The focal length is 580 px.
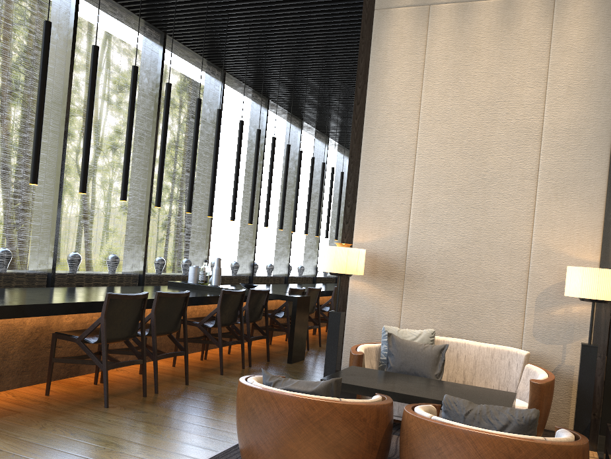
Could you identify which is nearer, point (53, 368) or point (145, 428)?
point (145, 428)

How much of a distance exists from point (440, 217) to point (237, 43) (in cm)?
441

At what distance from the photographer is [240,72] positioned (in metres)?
9.09

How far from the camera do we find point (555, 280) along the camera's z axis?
4.39m

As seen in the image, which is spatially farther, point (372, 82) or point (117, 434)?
point (372, 82)

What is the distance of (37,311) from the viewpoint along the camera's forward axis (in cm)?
418

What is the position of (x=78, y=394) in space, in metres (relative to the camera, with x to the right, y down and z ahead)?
(-1.74, 1.27, 4.44)

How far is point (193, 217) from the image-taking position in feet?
28.5

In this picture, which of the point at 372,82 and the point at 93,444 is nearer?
the point at 93,444

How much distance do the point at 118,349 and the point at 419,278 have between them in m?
2.61

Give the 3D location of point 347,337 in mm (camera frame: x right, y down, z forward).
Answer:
(364, 930, 4991)

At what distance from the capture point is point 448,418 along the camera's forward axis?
2.37 m

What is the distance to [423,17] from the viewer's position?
195 inches

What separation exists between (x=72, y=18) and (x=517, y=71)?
15.1 feet

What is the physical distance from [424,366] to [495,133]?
6.29 feet

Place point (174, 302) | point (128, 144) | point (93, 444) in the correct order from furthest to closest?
point (128, 144), point (174, 302), point (93, 444)

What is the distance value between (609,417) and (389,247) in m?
2.22

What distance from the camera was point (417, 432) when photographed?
2.43 meters

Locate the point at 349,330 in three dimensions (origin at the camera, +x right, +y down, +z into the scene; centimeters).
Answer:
(38, 87, 499)

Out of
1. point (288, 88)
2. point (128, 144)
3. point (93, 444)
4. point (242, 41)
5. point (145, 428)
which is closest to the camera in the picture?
point (93, 444)

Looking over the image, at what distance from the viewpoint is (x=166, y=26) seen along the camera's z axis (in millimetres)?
7487

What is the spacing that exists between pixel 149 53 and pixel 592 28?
5442mm

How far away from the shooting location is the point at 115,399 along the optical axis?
4.41 metres
